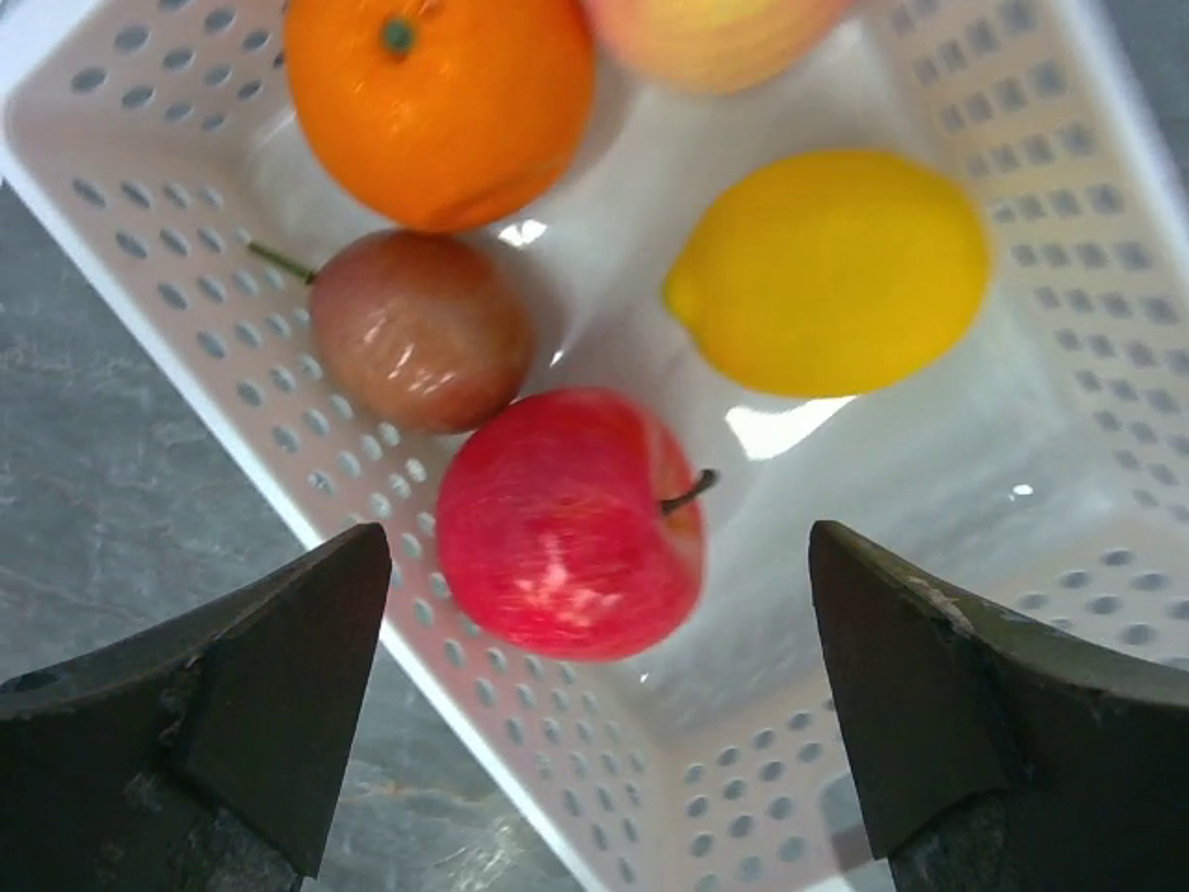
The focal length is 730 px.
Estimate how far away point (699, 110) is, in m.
0.226
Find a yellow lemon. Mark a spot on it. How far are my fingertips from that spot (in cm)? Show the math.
Where the fingertips would meet: pixel (594, 538), depth ≈ 14.9 cm
Yellow lemon: pixel (827, 274), depth ≈ 18.8 cm
Forward = object depth − fingertip depth = 18.8 − 14.9 = 3.9 cm
Right of the fingertips ≈ 6.0 cm
Down from the fingertips ≈ -6.4 cm
Total distance = √(forward² + right² + down²) = √(3.9² + 6.0² + (-6.4)²) = 9.6 cm
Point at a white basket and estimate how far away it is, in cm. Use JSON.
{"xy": [614, 781], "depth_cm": 24.5}
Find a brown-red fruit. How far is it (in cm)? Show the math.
Position in the image: (418, 329)
Edges: (341, 251), (499, 409)
Apparent size = √((499 − 341)² + (409 − 251)²) = 223 px
True size ≈ 6.0 cm
Depth = focal length × true size ÷ apparent size = 730 × 6.0 ÷ 223 = 19.6 cm
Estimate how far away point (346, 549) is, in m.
0.128
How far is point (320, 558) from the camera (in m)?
0.120
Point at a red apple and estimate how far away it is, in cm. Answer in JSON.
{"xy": [567, 524], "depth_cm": 18.0}
